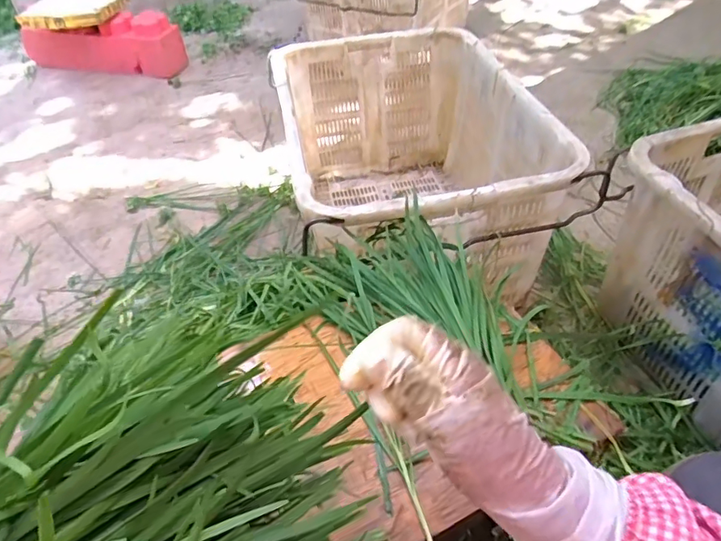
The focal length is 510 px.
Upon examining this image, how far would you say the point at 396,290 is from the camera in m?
0.654

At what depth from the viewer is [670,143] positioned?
2.584 feet

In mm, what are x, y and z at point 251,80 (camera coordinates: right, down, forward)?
(-365, -637, 1697)

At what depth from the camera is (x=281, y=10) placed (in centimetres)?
211.4

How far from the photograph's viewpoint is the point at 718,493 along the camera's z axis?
0.376 m

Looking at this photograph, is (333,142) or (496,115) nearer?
(496,115)

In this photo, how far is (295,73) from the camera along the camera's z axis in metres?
1.140

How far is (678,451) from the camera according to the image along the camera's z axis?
30.07 inches

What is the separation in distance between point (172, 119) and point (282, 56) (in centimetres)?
62.8

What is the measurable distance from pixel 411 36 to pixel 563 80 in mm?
658

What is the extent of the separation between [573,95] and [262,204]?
99.8 cm

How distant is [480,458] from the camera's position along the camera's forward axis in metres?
0.249

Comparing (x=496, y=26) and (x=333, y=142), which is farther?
(x=496, y=26)

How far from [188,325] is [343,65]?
722 mm

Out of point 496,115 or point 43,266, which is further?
point 43,266

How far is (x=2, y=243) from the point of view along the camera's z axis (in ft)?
3.932

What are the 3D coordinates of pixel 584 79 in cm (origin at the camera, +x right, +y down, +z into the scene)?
(67.5, -57.6, 153.1)

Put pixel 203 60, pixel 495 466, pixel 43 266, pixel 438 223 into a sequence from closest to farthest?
pixel 495 466
pixel 438 223
pixel 43 266
pixel 203 60

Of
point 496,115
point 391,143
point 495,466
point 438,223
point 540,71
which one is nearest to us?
point 495,466

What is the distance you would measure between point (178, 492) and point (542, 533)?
19.6 cm

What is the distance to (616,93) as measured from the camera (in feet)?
4.936

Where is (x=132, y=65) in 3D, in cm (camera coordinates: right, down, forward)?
(-78.0, -70.1, 172.9)

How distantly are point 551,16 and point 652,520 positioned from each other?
2026mm
